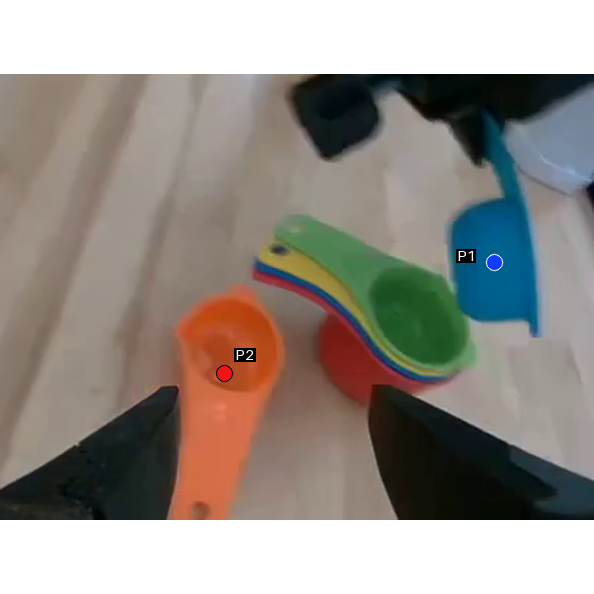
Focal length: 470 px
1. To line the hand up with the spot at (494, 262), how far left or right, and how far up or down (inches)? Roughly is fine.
right: 4 and up: 0
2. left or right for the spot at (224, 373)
left
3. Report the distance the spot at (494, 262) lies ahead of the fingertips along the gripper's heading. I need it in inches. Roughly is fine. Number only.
5
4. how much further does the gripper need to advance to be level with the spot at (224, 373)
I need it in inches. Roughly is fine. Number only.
6
